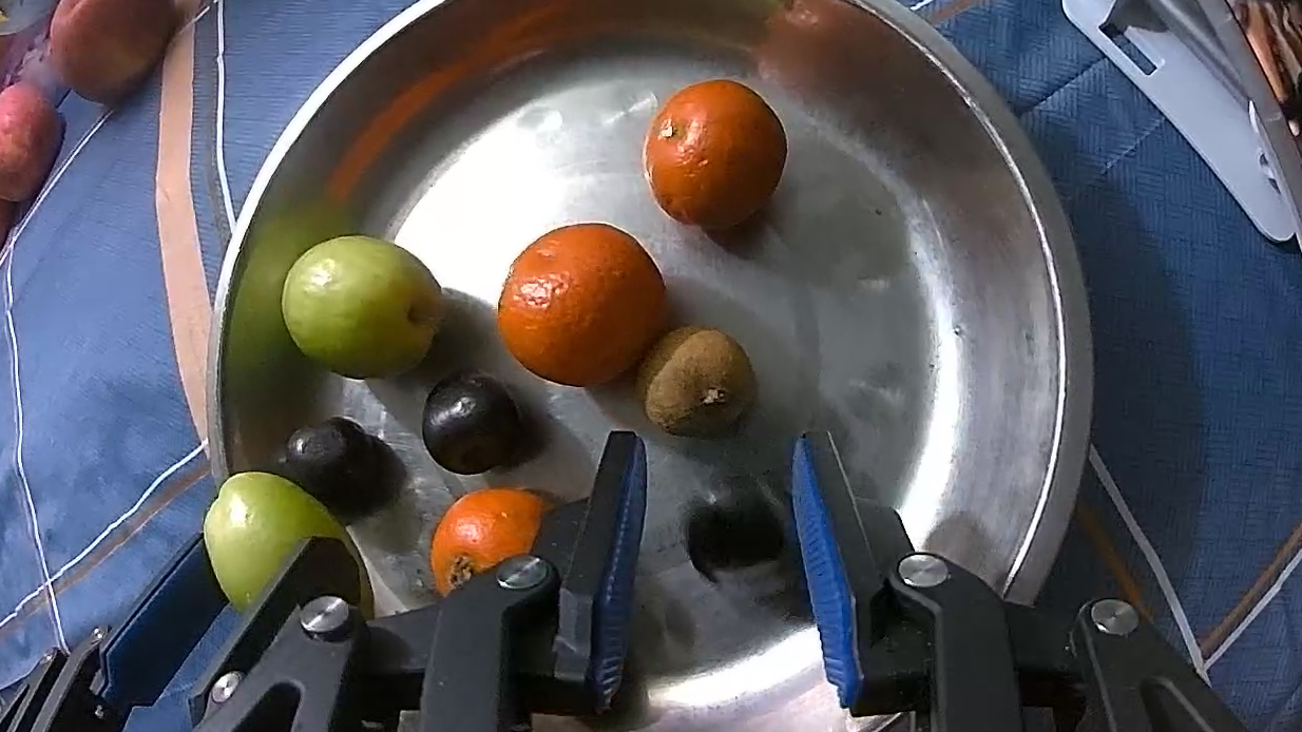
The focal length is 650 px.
1. To centre the steel bowl near <981, 215> in a zoomed-in view, which direction should the image itself be dragged, left or right?
left
2. From which side of the photo should a sideways-moving cover start so that the green fruit near <359, 305> stays visible longer than the blurred dark plum, right or left?
right
3. From the viewpoint of someone looking back toward the camera, is the green fruit near <359, 305> left of the blurred dark plum?
no
4. After turning the picture upside down, would the green fruit near <359, 305> end up nearer the bottom edge than the blurred dark plum?
yes
